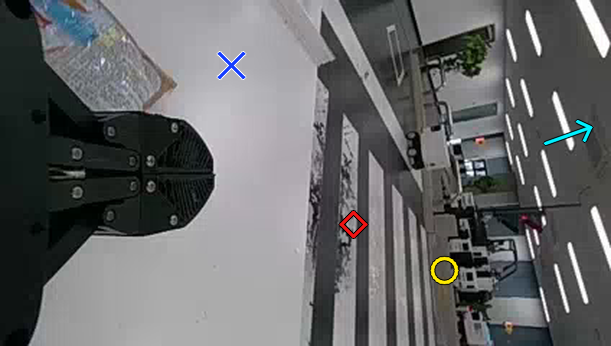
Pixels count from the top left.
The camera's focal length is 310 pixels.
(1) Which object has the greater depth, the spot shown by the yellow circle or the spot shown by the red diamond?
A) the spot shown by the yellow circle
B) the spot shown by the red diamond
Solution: A) the spot shown by the yellow circle
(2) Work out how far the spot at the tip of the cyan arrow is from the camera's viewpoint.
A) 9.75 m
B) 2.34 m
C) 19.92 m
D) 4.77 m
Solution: D) 4.77 m
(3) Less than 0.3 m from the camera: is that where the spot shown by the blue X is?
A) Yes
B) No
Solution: B) No
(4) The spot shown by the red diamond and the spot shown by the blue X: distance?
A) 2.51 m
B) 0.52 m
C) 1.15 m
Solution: A) 2.51 m
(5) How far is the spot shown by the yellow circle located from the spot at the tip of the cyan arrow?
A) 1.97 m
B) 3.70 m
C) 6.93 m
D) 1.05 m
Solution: B) 3.70 m
